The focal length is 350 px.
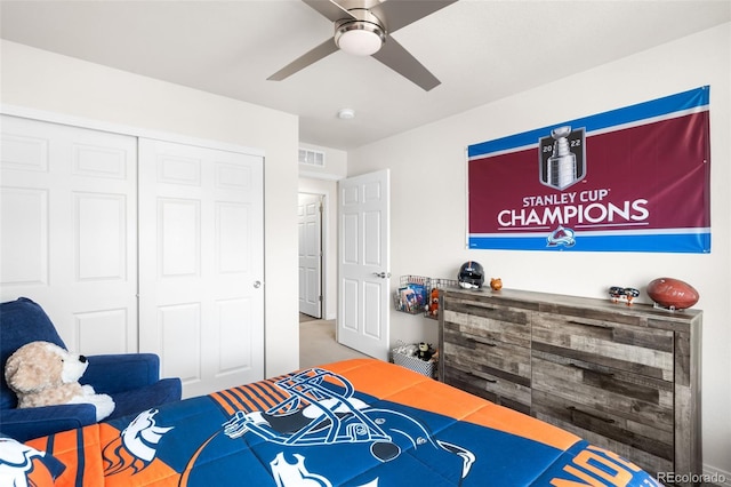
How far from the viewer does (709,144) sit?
1.92m

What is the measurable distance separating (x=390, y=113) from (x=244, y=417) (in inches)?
107

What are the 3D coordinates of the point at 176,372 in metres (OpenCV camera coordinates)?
(-1.48, 1.00, 2.70)

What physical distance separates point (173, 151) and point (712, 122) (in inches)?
138

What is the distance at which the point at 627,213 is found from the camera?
2203 mm

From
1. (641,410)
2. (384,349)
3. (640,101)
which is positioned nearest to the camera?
(641,410)

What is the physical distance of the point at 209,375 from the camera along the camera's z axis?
2852 mm

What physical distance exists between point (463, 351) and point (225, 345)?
196cm

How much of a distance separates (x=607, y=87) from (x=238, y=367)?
3.50m

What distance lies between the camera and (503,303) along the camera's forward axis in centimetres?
242

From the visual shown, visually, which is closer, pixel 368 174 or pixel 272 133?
pixel 272 133

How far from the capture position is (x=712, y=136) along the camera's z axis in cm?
192

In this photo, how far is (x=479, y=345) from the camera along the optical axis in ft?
8.41

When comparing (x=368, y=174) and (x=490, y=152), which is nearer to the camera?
(x=490, y=152)

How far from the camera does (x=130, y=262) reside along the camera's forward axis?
252cm

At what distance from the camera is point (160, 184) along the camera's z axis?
264 cm

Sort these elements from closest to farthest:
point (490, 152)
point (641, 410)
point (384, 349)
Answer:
1. point (641, 410)
2. point (490, 152)
3. point (384, 349)

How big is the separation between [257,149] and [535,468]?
296cm

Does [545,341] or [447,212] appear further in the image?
[447,212]

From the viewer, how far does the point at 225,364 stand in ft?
9.62

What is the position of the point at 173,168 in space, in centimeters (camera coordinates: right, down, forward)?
(-150, -58, 269)

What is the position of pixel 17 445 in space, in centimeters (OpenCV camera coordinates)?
(-92, 53, 92)

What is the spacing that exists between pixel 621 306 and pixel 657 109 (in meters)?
1.21
